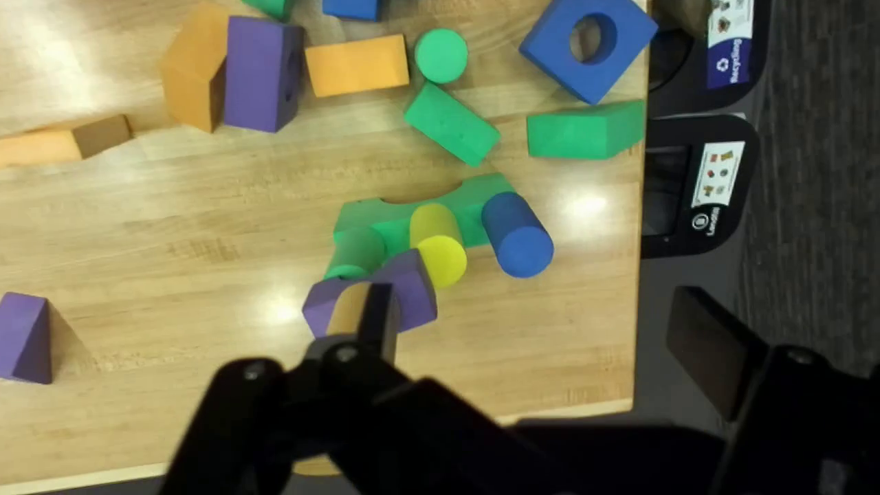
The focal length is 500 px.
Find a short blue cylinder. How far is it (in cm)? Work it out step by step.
Location: (520, 239)
Endpoints: (492, 246), (540, 222)
Apparent span = √((540 - 492)² + (246 - 222)²) = 54 px
True span ≈ 3.5 cm
Distance = focal length · true span / apparent span = 500 · 3.5 / 54 = 32.4 cm
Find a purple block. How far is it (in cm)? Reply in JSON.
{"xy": [264, 57], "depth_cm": 34.6}
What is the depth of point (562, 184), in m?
0.47
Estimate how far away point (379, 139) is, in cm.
44.7
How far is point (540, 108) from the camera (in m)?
0.45
